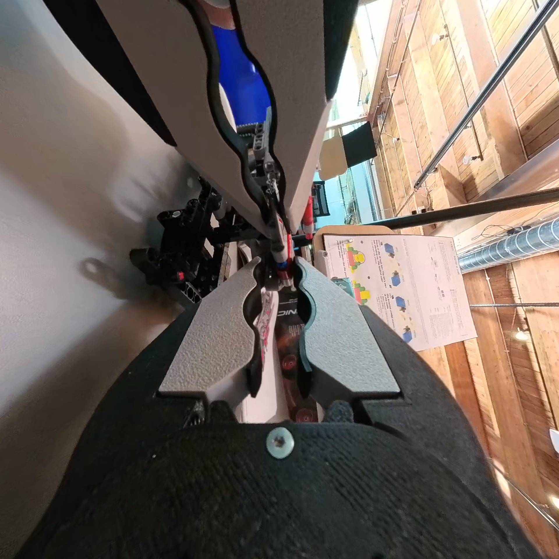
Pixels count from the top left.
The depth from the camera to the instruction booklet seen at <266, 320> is 0.323 metres.
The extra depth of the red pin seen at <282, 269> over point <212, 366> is 0.058 metres.
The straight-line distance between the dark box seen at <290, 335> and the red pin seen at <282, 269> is 0.276 metres.
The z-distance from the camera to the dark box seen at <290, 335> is 0.386 metres.
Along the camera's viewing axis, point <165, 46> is 0.072 metres out.
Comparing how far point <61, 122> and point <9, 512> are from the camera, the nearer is point <9, 512>.
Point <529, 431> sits 3.483 metres from the camera.
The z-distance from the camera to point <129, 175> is 0.123 metres.
